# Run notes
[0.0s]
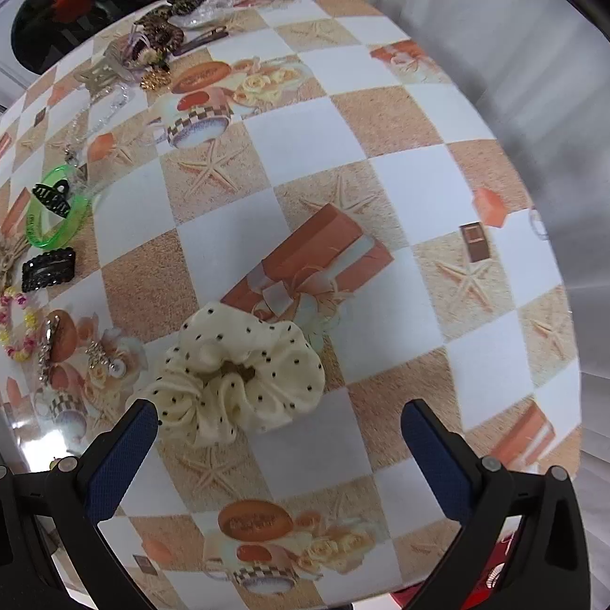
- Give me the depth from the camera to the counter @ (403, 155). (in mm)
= 159
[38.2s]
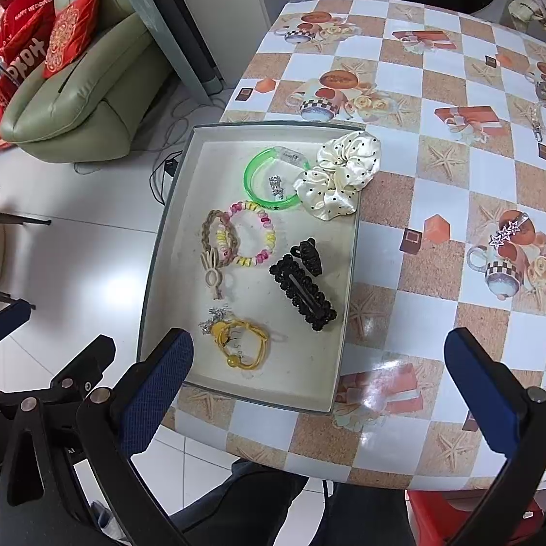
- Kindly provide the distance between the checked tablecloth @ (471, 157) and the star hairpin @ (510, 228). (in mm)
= 100
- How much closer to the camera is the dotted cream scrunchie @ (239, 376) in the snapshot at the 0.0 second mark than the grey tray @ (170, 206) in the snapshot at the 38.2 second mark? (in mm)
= 167
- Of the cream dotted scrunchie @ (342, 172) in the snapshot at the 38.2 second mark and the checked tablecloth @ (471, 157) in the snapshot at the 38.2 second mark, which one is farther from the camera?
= checked tablecloth
